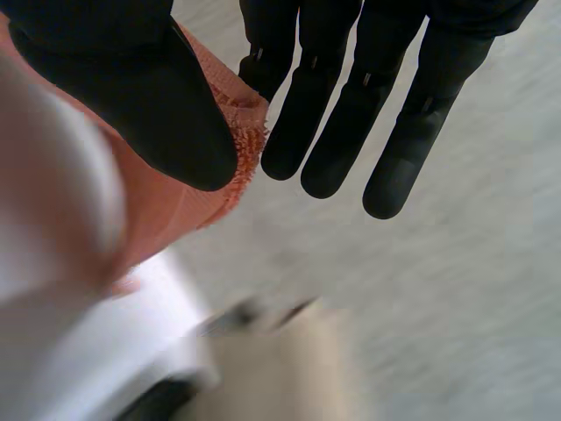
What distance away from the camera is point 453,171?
523 mm

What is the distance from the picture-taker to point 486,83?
1.699ft

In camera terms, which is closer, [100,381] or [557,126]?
[100,381]

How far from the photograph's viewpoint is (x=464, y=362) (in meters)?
0.527

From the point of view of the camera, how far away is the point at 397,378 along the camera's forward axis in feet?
1.748

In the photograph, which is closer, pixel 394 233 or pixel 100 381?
pixel 100 381

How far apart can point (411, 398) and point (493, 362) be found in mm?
136

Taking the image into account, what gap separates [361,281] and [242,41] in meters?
0.414

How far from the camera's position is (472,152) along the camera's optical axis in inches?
20.50

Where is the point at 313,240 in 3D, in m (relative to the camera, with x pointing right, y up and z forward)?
(0.055, -0.051, 0.535)

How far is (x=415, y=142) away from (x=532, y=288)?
0.546 meters

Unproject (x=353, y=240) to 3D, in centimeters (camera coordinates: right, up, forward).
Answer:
(11.7, -5.1, 53.2)

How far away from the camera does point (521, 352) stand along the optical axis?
52.2cm

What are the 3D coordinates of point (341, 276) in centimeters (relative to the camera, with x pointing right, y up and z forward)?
(9.9, -10.7, 53.4)

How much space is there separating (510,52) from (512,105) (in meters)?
0.080

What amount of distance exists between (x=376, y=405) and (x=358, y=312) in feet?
0.491

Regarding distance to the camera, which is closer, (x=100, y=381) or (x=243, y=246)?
(x=100, y=381)

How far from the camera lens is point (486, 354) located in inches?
20.65

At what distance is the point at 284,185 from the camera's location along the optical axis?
1.756ft

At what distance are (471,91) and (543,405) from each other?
0.489 meters

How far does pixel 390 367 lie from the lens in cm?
53.3
